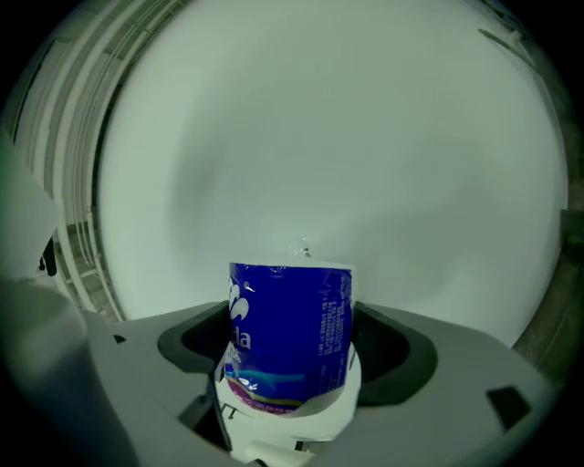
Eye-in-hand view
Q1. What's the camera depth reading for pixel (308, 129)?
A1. About 13.1 cm.

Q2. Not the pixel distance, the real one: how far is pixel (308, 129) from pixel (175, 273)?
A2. About 34.7 cm.

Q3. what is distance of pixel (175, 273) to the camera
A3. About 23.6 cm.

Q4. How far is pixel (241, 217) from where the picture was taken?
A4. About 17.1 cm.

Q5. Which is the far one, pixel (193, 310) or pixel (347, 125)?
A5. Pixel (347, 125).

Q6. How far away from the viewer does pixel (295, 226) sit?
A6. About 15.7 cm.

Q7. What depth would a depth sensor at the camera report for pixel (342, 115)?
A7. About 11.9 cm.

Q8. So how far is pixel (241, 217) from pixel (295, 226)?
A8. About 7.1 cm.

